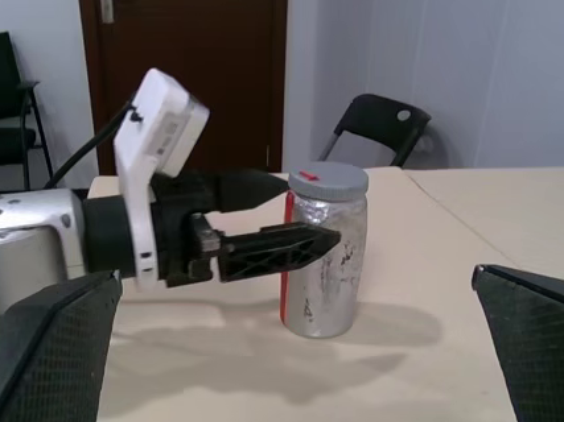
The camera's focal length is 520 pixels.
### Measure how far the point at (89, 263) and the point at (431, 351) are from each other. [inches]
8.6 inches

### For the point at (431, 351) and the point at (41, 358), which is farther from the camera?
the point at (431, 351)

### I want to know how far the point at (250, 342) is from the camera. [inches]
13.1 inches

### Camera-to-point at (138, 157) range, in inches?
10.0 inches

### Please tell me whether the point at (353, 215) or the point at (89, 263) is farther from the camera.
the point at (353, 215)

